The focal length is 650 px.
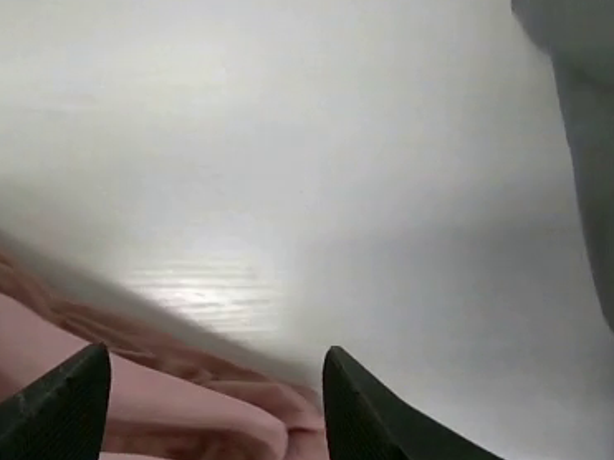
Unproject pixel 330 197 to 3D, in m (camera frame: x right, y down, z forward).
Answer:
(0.010, -0.015, 0.318)

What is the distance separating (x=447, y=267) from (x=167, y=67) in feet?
0.551

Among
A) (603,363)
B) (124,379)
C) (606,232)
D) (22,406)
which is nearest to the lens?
(22,406)

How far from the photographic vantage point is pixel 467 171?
0.314m

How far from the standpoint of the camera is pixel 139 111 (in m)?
0.325

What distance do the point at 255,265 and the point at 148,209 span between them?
2.43 inches

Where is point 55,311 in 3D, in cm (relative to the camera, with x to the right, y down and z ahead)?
(-12.5, 4.0, 30.9)

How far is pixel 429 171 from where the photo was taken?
1.035 ft

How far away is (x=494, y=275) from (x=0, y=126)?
10.21 inches

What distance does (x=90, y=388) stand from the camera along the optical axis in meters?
0.124

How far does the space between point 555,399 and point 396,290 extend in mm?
89

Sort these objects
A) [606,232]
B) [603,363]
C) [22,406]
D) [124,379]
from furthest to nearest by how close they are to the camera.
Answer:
[603,363] > [124,379] > [606,232] > [22,406]

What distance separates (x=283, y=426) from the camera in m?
0.263

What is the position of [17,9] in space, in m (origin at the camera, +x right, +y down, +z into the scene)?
(-0.150, -0.115, 0.329)

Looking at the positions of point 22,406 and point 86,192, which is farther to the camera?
point 86,192

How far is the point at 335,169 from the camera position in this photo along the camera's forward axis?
0.318m

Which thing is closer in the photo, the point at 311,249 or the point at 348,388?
the point at 348,388

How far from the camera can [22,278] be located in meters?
0.314

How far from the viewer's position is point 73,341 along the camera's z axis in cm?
26.5

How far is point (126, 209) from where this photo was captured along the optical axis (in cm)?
32.5

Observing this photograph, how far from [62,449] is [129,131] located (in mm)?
243

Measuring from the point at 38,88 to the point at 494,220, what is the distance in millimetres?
236

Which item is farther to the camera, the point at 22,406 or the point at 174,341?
the point at 174,341
